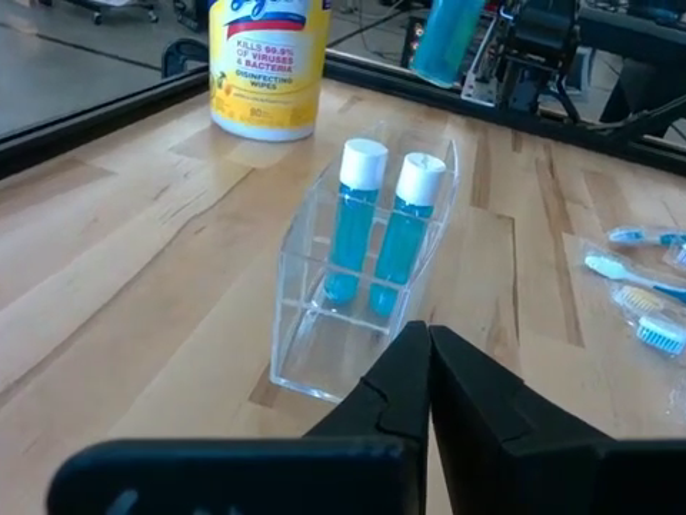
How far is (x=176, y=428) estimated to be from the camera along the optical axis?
0.659 ft

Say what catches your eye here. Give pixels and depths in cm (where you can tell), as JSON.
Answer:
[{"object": "yellow-and-blue wipes canister", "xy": [265, 65], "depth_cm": 41.3}, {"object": "toothbrushing station", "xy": [359, 272]}]

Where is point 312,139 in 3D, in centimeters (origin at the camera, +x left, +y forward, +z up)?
(3.0, 48.0, 12.1)

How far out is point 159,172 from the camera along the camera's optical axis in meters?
0.38

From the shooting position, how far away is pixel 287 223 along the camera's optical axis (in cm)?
34.5

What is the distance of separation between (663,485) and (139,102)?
0.49 metres

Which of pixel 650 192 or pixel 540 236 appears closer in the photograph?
pixel 540 236

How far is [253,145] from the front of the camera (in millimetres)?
446

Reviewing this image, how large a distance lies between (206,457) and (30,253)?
0.961 ft

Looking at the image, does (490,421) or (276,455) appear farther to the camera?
(490,421)

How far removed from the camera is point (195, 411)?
20.8 cm

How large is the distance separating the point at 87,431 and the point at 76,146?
27.3cm

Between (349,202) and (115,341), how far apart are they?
134 millimetres

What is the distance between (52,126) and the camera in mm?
375

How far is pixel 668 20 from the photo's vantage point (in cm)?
100.0

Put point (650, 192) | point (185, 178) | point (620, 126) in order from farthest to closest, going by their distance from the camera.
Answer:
point (620, 126)
point (650, 192)
point (185, 178)

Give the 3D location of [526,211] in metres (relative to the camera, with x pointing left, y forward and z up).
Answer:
(-0.175, 0.427, 0.044)

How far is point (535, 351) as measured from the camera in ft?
0.89
